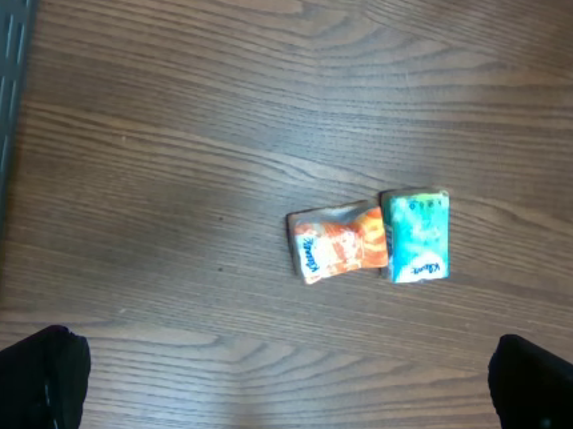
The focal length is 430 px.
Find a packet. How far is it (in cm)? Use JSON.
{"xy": [337, 237], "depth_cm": 34.0}
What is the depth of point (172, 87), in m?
0.338
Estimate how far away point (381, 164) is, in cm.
37.1
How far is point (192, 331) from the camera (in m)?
0.365
